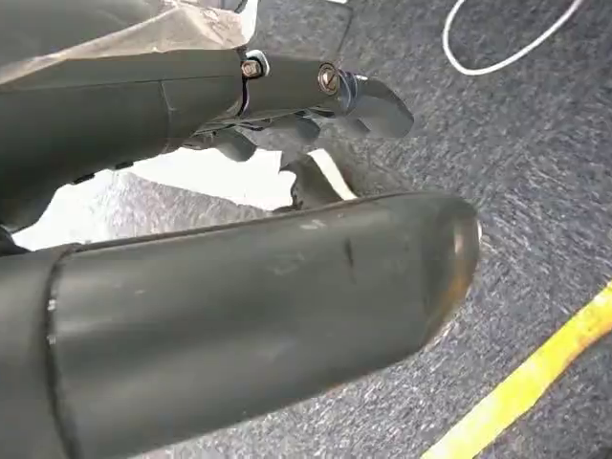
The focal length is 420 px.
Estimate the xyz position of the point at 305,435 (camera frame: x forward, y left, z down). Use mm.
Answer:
(785, 2, 392)

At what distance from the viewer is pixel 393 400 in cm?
69.8

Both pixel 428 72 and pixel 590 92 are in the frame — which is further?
pixel 428 72

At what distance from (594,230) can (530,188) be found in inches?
4.12

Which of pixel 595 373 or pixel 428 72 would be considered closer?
pixel 595 373

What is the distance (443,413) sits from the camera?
65.0 centimetres

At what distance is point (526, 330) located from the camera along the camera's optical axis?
1.994 ft

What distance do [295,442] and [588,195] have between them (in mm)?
652

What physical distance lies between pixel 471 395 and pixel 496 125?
43.3 cm

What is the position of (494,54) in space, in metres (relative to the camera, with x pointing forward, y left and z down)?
(0.732, -0.326, -0.304)

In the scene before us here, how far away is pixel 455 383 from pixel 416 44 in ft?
2.082

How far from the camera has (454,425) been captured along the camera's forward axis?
636 millimetres

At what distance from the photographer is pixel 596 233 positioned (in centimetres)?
58.4

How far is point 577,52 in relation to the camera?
65.4 cm

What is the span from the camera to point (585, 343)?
56.4cm

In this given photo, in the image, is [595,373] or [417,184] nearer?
[595,373]

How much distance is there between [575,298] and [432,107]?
40.4cm

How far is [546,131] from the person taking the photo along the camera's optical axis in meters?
0.655

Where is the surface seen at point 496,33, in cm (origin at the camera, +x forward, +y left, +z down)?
(73.7, -33.2, -34.1)

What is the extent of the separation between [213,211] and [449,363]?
698 millimetres

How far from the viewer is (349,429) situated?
73.4 centimetres
